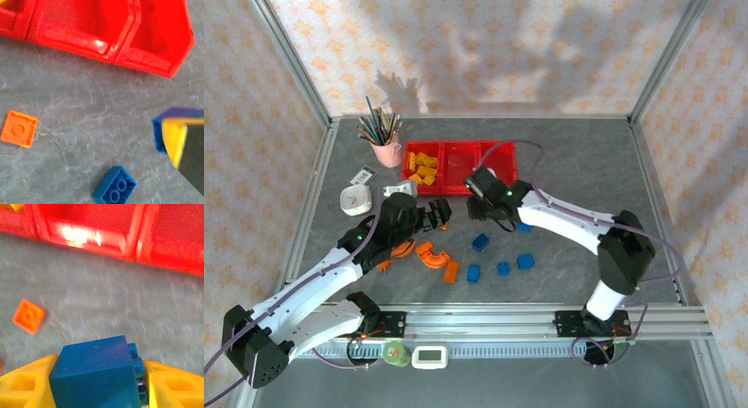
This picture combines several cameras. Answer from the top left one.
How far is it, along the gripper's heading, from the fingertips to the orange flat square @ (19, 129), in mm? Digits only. 130
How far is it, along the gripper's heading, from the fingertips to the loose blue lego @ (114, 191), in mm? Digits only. 117
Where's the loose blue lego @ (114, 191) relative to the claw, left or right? right
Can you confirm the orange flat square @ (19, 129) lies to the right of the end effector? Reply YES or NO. NO
